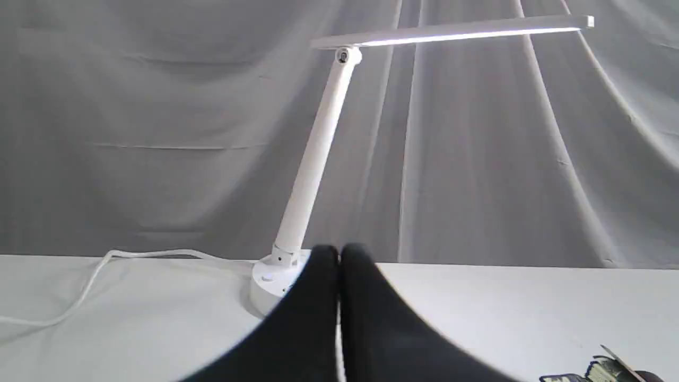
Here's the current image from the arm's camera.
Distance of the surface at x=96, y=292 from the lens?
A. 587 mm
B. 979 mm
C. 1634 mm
A.
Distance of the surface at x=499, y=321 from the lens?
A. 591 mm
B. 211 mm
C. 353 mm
A.
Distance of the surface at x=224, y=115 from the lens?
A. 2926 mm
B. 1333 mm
B.
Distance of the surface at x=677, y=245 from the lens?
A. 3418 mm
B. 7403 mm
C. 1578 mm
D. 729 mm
C.
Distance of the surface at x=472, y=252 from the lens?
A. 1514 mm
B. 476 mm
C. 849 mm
A.
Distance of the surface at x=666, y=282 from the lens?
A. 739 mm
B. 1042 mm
A.
